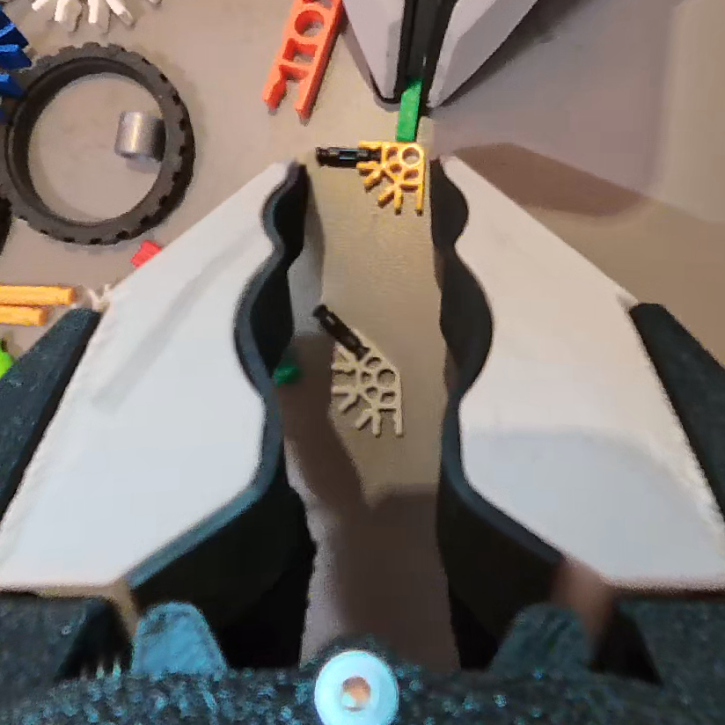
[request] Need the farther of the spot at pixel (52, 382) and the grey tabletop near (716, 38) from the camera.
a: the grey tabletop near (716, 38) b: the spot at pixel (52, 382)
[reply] a
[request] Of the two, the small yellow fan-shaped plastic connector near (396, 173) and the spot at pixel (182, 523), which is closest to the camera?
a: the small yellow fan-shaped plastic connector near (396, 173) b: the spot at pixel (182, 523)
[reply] b
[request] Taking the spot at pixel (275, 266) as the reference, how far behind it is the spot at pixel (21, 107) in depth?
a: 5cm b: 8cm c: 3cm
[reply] a
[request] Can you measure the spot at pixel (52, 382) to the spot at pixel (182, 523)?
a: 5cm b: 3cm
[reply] b
